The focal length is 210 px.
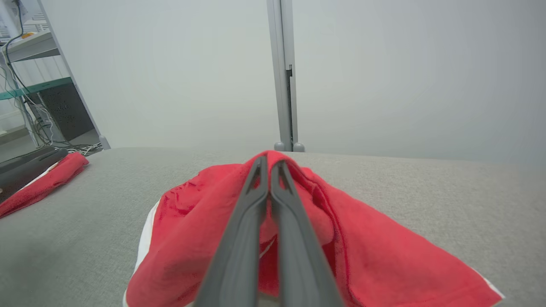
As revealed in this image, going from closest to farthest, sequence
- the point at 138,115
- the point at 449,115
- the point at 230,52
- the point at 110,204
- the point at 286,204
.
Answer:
the point at 286,204 → the point at 110,204 → the point at 449,115 → the point at 230,52 → the point at 138,115

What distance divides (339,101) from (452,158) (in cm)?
36.5

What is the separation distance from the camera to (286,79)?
650mm

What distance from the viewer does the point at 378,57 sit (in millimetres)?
537

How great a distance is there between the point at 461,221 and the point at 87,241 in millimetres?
458

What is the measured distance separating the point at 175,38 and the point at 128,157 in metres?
0.430

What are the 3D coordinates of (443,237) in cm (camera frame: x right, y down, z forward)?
(18.3, 9.1, 21.4)

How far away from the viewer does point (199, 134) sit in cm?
84.8

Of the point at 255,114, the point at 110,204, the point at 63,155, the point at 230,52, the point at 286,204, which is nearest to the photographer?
the point at 286,204

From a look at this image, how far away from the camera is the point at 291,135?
744 millimetres

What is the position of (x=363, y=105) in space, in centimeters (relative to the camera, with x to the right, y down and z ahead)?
(26.8, -13.3, 60.4)

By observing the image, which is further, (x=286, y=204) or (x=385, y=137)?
(x=385, y=137)

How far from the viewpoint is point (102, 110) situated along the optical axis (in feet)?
3.128

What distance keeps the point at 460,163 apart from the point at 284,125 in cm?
47.9

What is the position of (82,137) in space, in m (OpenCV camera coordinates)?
(-1.577, -0.119, 1.695)

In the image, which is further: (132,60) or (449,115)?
(132,60)

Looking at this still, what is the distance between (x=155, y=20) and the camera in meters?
0.673

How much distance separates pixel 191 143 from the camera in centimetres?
87.8

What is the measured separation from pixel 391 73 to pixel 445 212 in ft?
1.390

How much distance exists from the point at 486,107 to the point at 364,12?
392mm

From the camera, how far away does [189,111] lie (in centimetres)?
80.6

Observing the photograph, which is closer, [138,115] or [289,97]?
[289,97]

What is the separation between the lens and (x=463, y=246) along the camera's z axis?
20.3 centimetres
